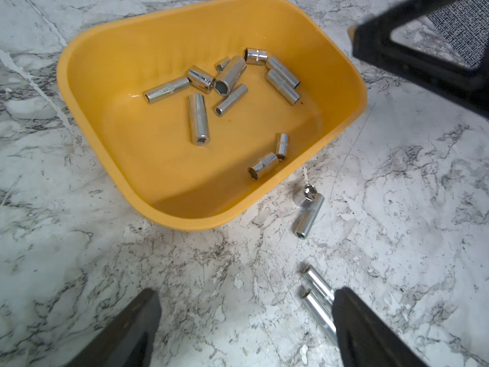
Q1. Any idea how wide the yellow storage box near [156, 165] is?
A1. Approximately 6.2 inches

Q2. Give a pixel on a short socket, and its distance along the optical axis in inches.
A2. [309, 191], 8.4 inches

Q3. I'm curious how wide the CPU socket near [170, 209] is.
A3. I don't see any CPU socket in this image.

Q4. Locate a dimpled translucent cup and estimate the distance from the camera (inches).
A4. I can't tell, because I don't see any dimpled translucent cup.

